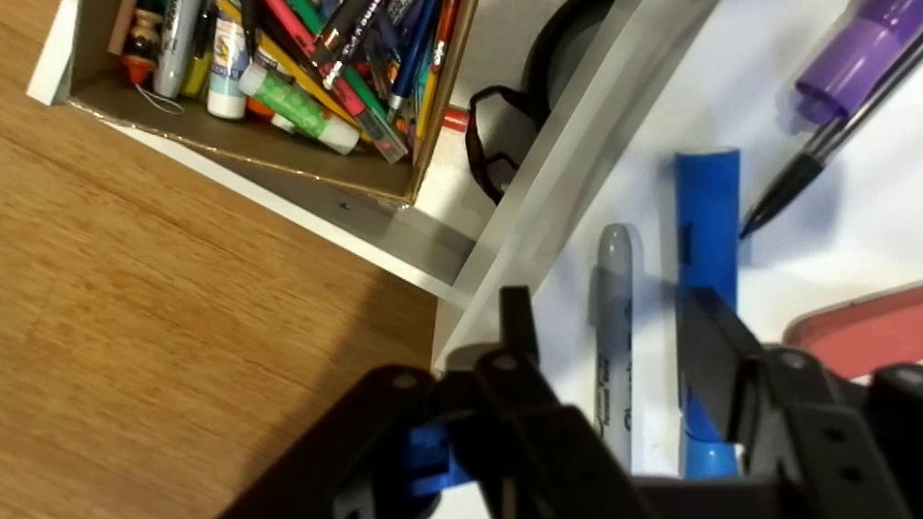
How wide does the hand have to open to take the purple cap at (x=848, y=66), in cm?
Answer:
1.7 cm
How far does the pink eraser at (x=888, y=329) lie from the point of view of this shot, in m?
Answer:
0.211 m
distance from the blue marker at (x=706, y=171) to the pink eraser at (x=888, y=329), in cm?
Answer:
8.4 cm
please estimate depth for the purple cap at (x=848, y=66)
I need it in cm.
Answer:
18.4 cm
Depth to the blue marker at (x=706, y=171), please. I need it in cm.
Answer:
18.7 cm
